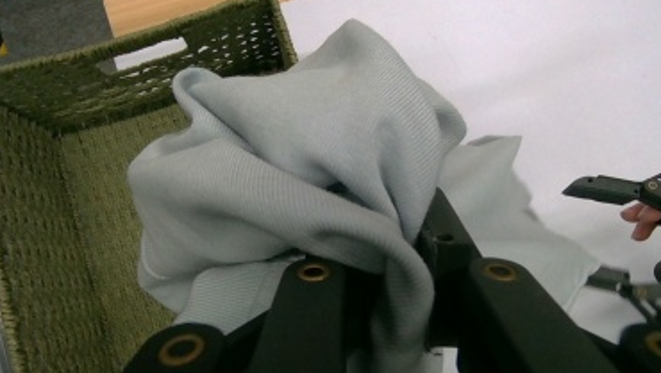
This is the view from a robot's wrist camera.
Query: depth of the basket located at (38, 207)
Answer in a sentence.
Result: The basket located at (38, 207) sits 13.5 inches from the camera.
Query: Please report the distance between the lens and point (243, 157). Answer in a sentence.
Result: Along the camera's viewing axis, point (243, 157) is 3.3 inches out.
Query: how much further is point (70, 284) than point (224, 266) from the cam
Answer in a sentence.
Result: How much farther point (70, 284) is than point (224, 266) from the camera: 9.7 inches.
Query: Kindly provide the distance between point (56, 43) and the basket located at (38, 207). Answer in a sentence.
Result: The direct distance between point (56, 43) and the basket located at (38, 207) works out to 40.1 inches.
